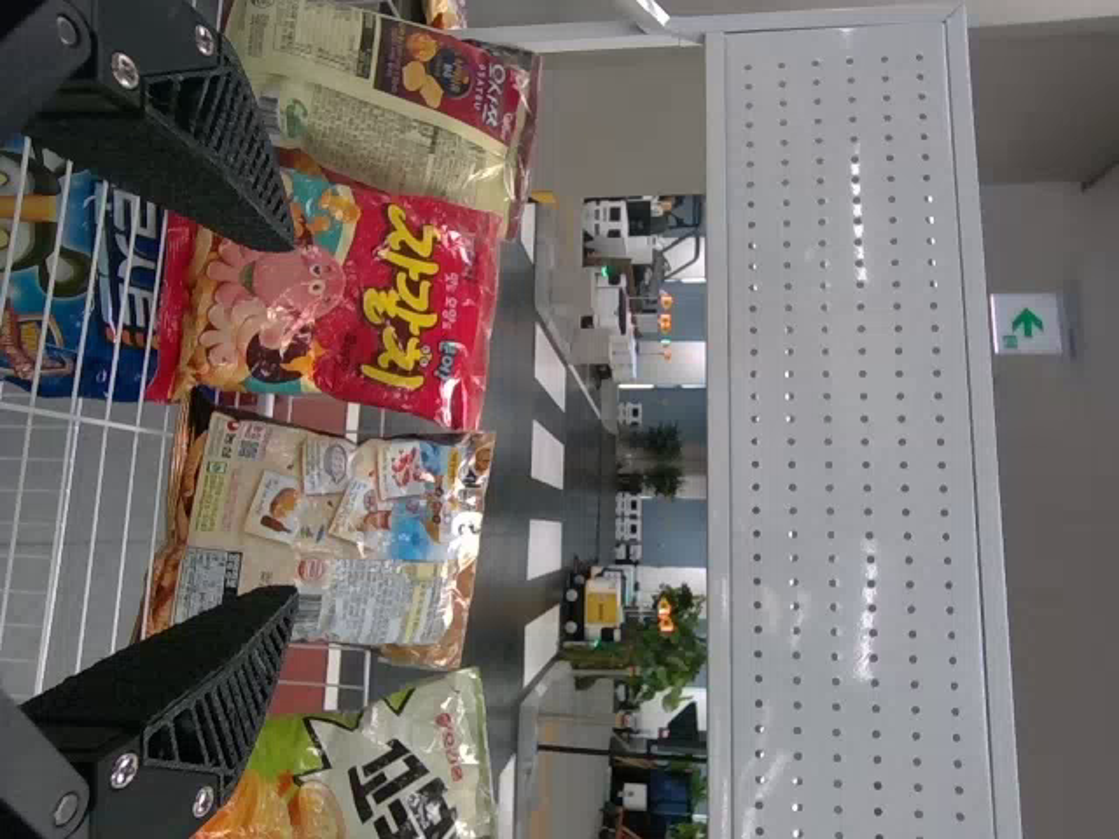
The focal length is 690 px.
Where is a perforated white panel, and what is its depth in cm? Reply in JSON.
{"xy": [857, 420], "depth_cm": 47.1}
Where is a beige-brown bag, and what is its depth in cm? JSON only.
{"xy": [324, 544], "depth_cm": 44.4}
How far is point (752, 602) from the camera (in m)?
0.465
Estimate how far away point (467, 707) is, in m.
0.488
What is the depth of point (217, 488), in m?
0.431
